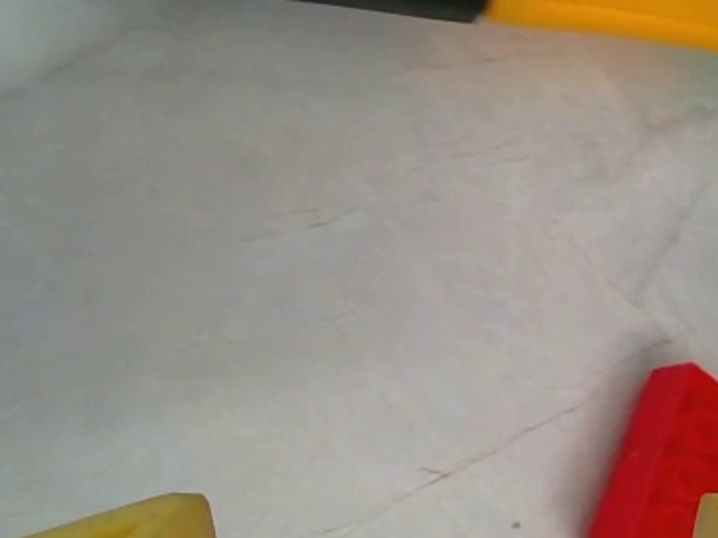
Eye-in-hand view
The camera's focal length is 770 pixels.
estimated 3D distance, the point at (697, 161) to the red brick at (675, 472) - 126 millimeters
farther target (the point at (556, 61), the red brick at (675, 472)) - the point at (556, 61)
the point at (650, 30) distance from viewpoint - 247 millimeters
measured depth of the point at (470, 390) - 229 millimeters
